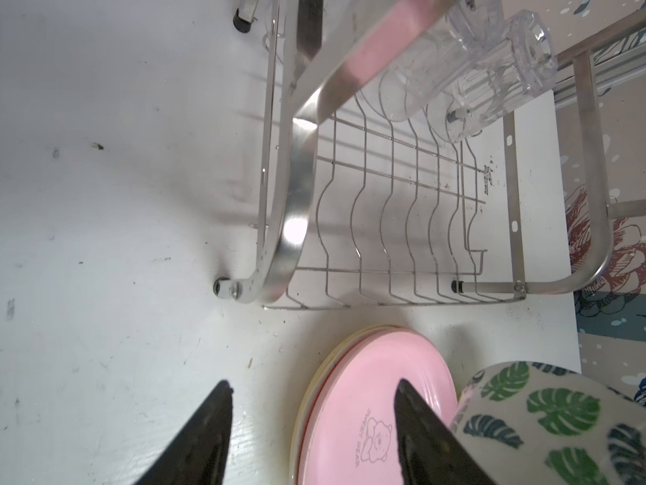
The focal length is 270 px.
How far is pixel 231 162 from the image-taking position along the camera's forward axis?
23.4 cm

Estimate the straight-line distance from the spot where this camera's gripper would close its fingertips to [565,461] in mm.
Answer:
103

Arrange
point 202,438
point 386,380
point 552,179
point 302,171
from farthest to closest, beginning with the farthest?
1. point 552,179
2. point 386,380
3. point 302,171
4. point 202,438

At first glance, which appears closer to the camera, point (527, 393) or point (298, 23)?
point (298, 23)

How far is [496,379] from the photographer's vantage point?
14.8 cm

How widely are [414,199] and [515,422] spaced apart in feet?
0.835

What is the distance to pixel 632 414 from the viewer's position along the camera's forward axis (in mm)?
114

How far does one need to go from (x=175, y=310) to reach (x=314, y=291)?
121 millimetres

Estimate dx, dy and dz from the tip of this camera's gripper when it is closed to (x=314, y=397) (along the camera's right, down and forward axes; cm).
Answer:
(-0.3, 6.8, 12.6)

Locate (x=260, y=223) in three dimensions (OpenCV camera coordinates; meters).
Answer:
(-0.054, -0.016, 0.232)

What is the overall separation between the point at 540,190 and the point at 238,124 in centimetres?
58.5

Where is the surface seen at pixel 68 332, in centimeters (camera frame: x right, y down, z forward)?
(-16.6, 5.4, 17.2)

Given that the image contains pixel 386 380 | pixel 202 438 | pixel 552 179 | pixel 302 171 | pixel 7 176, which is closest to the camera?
pixel 202 438

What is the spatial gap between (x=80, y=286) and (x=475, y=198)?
0.471 m

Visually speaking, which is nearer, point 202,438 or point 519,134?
point 202,438

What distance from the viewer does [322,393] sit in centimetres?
21.6

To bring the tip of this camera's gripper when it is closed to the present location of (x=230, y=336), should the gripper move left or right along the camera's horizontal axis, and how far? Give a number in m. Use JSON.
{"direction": "left", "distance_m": 0.072}

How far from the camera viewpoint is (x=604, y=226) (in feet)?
0.854

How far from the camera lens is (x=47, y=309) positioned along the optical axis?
167 millimetres

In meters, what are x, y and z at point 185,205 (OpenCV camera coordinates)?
(-0.110, -0.027, 0.213)

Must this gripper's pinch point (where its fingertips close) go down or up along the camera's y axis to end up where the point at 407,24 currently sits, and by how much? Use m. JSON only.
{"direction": "up", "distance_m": 0.101}

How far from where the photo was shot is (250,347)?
23.2 centimetres

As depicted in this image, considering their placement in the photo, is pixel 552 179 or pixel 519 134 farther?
pixel 552 179

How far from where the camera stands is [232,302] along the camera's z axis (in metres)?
0.227

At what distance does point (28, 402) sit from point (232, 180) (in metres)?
0.188

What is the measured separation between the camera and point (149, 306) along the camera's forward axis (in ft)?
0.642

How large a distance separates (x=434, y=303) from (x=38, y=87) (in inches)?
16.31
